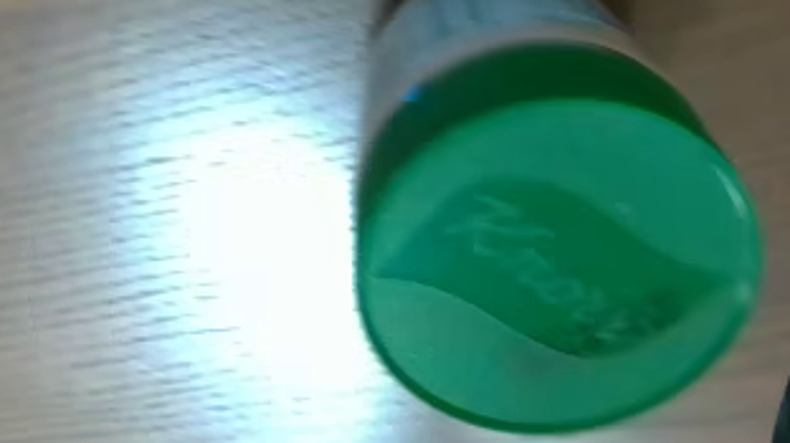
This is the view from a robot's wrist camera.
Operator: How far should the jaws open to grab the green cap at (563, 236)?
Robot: 2.4 in
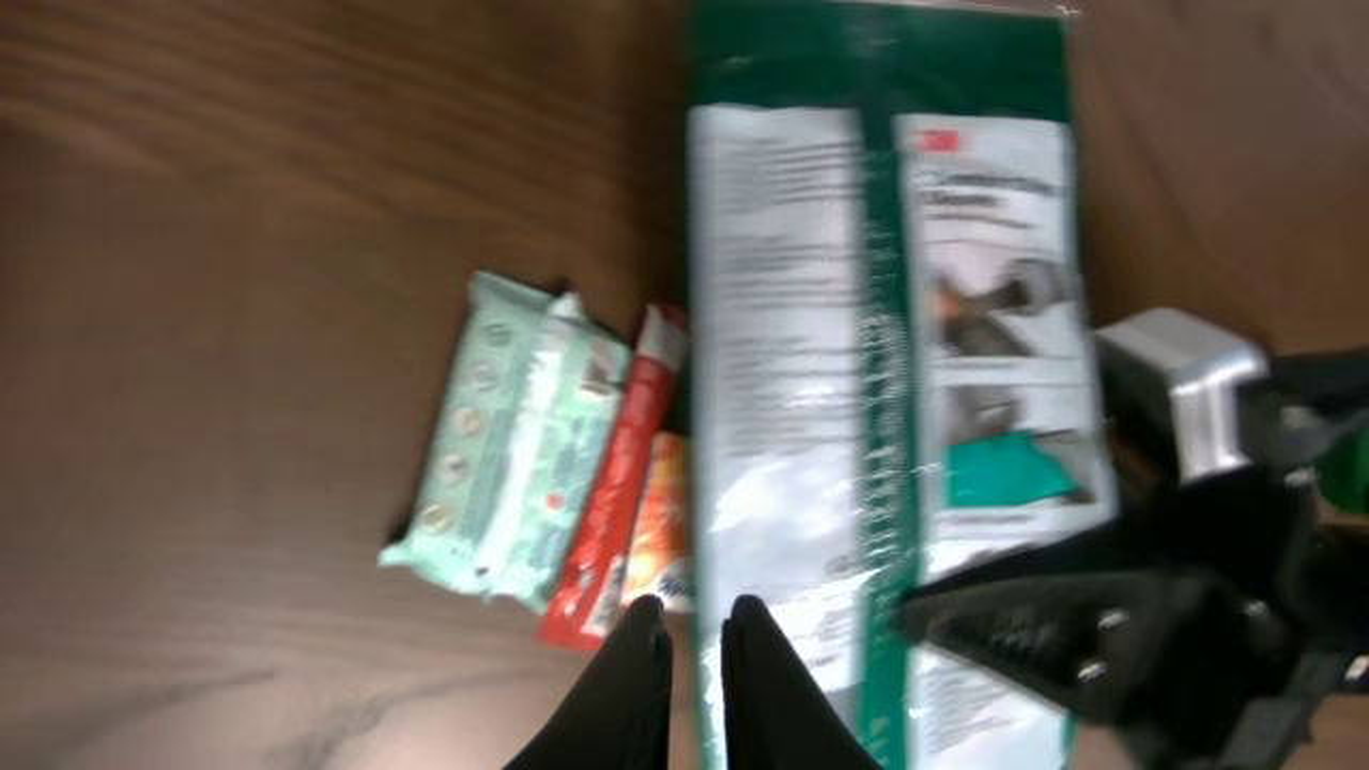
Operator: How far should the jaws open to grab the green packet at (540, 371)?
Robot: 2.5 in
